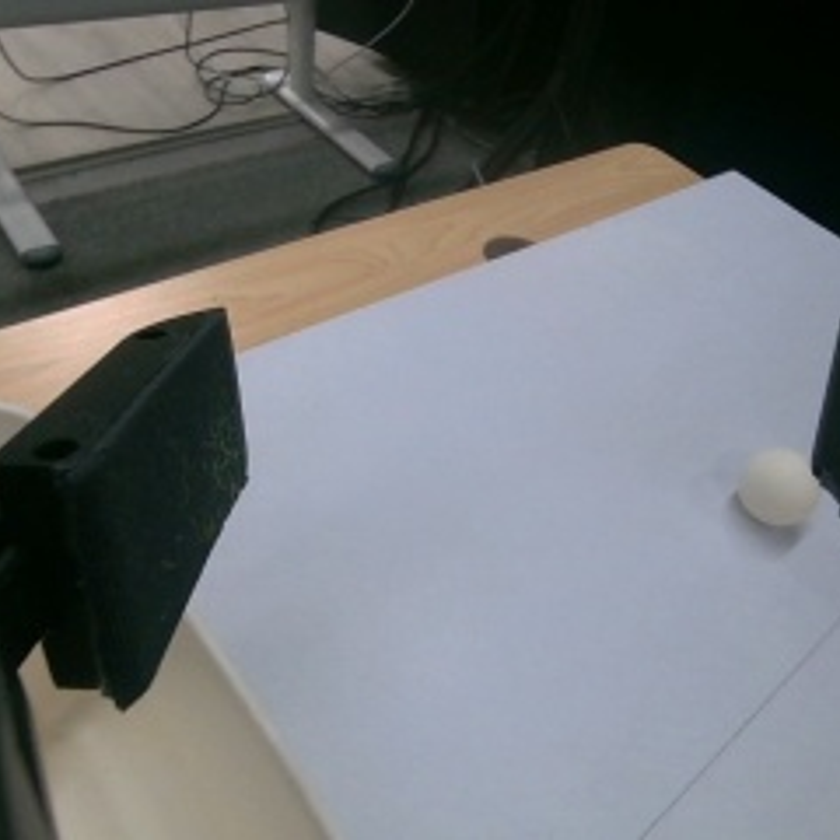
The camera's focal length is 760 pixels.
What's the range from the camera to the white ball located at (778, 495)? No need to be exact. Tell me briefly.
Estimated at 37 centimetres.

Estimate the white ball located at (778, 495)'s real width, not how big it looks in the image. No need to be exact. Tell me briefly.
Just about 4 centimetres.

